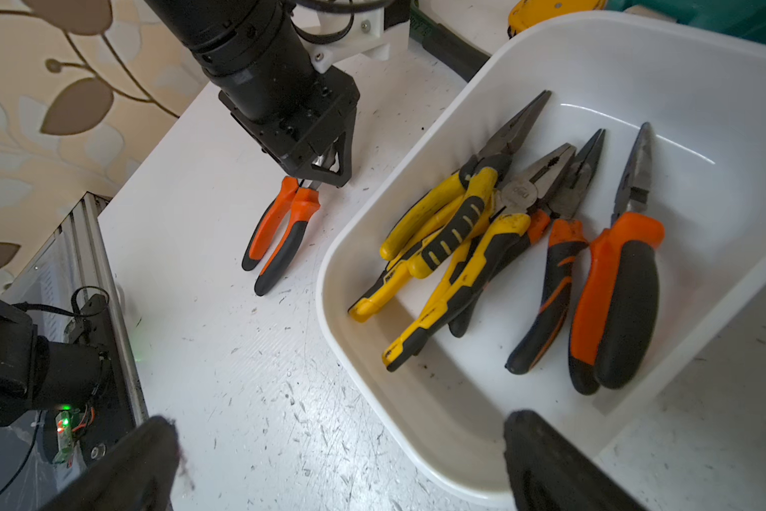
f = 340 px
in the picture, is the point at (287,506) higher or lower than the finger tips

Lower

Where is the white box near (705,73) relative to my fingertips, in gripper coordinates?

Right: 18.8 centimetres, up: 8.4 centimetres and forward: 12.8 centimetres

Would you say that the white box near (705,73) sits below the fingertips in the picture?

No

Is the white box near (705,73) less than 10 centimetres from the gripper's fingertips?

No

